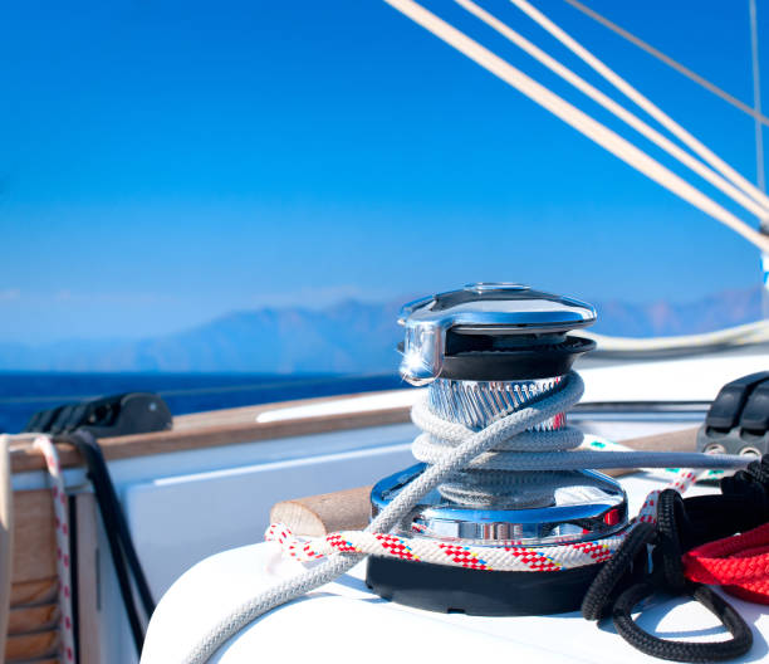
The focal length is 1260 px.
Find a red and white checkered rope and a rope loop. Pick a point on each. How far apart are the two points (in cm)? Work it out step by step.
Red and white checkered rope: at (469, 553), depth ≈ 69.9 cm
Rope loop: at (682, 647), depth ≈ 63.0 cm
Offset across the image ≈ 10.8 cm
Depth offset = 69.9 - 63.0 = 6.9 cm
Total distance = sqrt(offset across the image^2 + depth offset^2) = sqrt(10.8^2 + 6.9^2) = 12.8 cm
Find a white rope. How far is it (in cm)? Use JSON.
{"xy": [422, 488], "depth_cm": 72.1}
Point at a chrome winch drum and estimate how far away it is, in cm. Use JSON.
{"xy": [478, 507], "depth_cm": 72.9}
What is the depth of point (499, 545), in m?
0.70
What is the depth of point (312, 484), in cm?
160.2
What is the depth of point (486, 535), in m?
0.71
